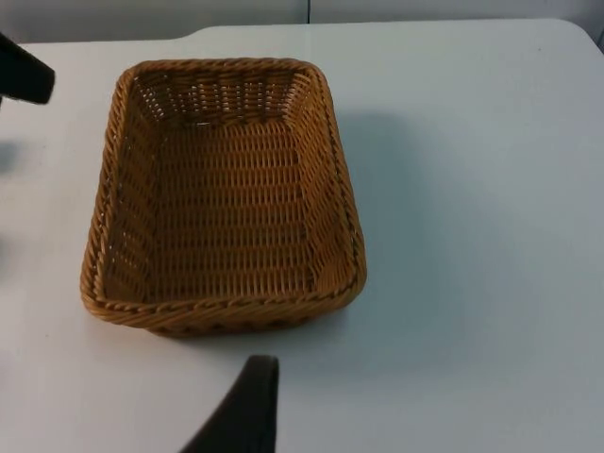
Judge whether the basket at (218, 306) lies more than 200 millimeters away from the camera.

yes

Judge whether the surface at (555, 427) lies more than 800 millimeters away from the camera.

no

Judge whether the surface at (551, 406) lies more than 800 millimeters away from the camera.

no

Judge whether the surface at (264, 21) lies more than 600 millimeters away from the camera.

yes

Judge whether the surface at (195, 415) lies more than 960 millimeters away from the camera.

no

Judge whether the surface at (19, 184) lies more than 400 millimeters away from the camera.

yes

